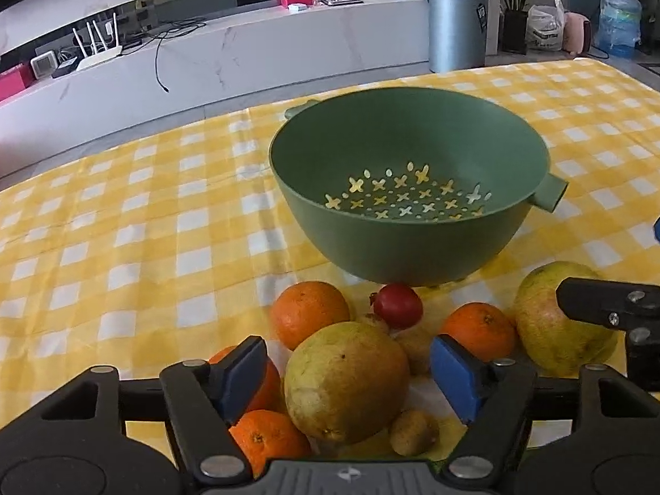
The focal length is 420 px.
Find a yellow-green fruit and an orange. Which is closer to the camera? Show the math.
Yellow-green fruit: pixel (347, 375), depth ≈ 18.1 cm
Orange: pixel (304, 308), depth ≈ 23.8 cm
Depths: 18.1 < 23.8
Closer: yellow-green fruit
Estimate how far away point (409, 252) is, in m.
0.23
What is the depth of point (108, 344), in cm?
26.4
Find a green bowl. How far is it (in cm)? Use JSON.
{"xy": [410, 185], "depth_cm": 38.1}
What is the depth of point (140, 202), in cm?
39.6
